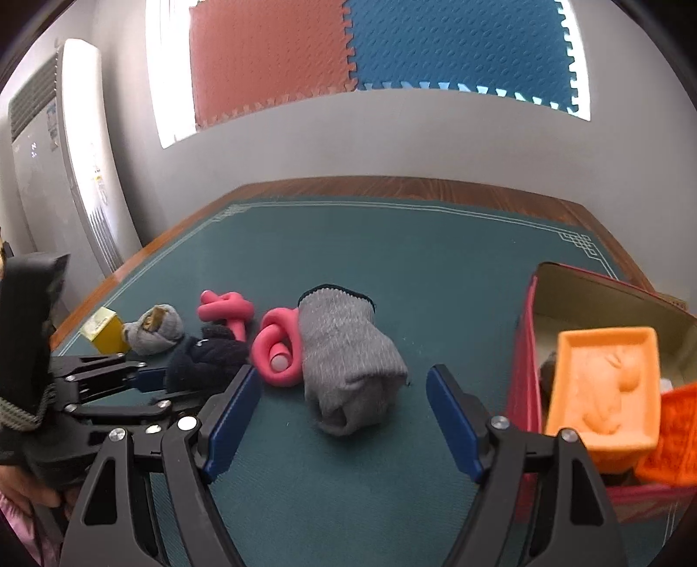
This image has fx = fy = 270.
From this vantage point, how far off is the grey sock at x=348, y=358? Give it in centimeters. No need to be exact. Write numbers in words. thirteen centimetres
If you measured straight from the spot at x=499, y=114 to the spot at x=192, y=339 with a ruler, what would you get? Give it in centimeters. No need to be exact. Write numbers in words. sixty-eight centimetres
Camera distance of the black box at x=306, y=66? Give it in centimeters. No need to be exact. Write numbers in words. not found
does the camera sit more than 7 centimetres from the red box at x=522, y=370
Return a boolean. true
